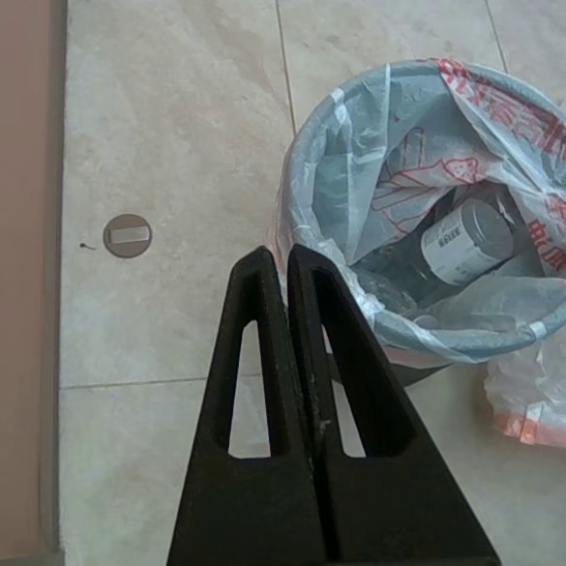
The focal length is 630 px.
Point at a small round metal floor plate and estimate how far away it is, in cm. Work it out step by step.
Pixel: (129, 230)
Edge pixels: (103, 236), (151, 236)
Apparent span = 151 − 103 = 48 px
Real span ≈ 5.8 cm
Distance = focal length × real span ÷ apparent span = 630 × 5.8 ÷ 48 = 76.1 cm
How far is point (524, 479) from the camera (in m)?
0.685
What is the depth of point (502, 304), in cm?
48.6
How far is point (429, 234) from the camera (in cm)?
58.6
